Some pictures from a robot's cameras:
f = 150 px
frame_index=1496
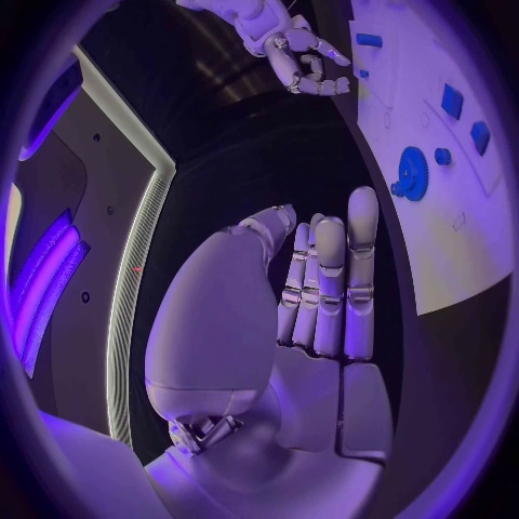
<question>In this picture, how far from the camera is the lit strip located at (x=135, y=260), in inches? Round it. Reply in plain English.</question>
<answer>From the lens, the lit strip located at (x=135, y=260) is about 45 inches away.</answer>
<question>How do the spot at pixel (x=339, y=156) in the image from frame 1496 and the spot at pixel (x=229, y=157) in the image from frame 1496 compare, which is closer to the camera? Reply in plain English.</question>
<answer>The spot at pixel (x=339, y=156) in the image from frame 1496 and the spot at pixel (x=229, y=157) in the image from frame 1496 differ in depth, and the closer of them is the spot at pixel (x=339, y=156) in the image from frame 1496.</answer>
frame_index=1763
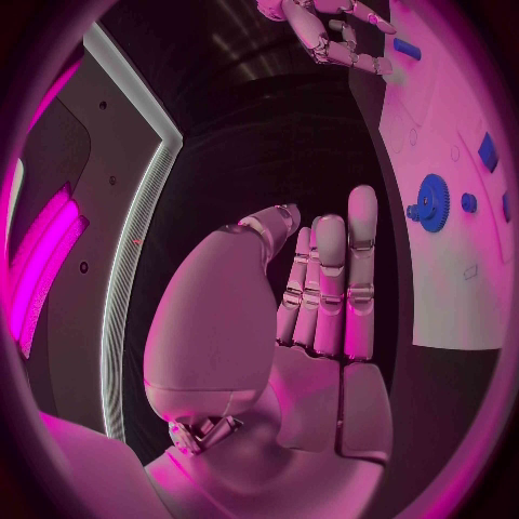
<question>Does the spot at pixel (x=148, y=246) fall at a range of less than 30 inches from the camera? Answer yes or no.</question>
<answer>no</answer>
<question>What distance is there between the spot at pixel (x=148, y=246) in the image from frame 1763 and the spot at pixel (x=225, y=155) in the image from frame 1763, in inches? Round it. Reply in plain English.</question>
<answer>Going straight from the spot at pixel (x=148, y=246) in the image from frame 1763 to the spot at pixel (x=225, y=155) in the image from frame 1763 covers 37 inches.</answer>
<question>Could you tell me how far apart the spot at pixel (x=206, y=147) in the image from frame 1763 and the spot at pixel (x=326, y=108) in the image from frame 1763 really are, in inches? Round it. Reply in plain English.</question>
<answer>Straight-line distance, the spot at pixel (x=206, y=147) in the image from frame 1763 to the spot at pixel (x=326, y=108) in the image from frame 1763: 42 inches.</answer>
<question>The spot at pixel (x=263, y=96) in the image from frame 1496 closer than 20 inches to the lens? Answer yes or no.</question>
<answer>no</answer>
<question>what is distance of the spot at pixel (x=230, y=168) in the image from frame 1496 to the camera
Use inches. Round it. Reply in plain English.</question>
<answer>By my estimate, the spot at pixel (x=230, y=168) in the image from frame 1496 is 42 inches from the camera.</answer>
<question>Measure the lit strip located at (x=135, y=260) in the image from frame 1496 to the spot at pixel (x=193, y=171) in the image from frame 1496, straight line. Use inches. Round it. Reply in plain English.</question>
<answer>Taking depth into account, the lit strip located at (x=135, y=260) in the image from frame 1496 and the spot at pixel (x=193, y=171) in the image from frame 1496 are 36 inches apart.</answer>
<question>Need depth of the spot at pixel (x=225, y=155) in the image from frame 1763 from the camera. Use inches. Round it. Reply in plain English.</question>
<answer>The depth of the spot at pixel (x=225, y=155) in the image from frame 1763 is 41 inches.</answer>
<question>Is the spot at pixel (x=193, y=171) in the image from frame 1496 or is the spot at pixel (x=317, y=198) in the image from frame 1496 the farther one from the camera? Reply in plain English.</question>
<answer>Checking the spot at pixel (x=193, y=171) in the image from frame 1496 against the spot at pixel (x=317, y=198) in the image from frame 1496, the farther from the camera turns out to be the spot at pixel (x=193, y=171) in the image from frame 1496.</answer>
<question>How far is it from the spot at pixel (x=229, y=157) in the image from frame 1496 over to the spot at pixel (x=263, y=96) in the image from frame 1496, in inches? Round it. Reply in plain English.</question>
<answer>The 3D distance between the spot at pixel (x=229, y=157) in the image from frame 1496 and the spot at pixel (x=263, y=96) in the image from frame 1496 comes to 24 inches.</answer>
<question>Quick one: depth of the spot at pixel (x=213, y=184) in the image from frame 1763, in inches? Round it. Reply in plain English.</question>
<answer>The spot at pixel (x=213, y=184) in the image from frame 1763 is at a depth of 39 inches.</answer>
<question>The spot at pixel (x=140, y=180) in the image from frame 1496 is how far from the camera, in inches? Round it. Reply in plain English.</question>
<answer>The spot at pixel (x=140, y=180) in the image from frame 1496 sits 48 inches from the camera.</answer>
